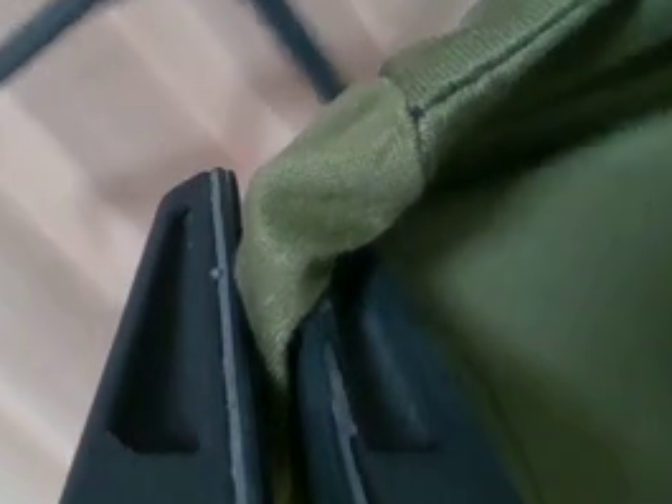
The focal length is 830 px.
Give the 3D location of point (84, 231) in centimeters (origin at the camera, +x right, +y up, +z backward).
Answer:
(-21.2, 1.8, -67.8)

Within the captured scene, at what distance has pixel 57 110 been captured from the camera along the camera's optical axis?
24.22 inches

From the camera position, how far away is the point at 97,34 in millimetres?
586

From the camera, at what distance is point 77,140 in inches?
24.84

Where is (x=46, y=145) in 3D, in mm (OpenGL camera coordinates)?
(-229, 86, -631)

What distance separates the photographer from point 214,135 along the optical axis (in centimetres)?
63.3

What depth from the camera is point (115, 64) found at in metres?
0.60

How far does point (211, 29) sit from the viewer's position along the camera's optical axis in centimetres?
59.0

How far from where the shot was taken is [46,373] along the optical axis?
0.76 m

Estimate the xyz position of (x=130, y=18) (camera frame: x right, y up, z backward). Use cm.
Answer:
(-14.8, 17.0, -58.1)

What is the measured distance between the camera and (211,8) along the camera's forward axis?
584 millimetres

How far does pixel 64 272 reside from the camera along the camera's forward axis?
0.70 meters
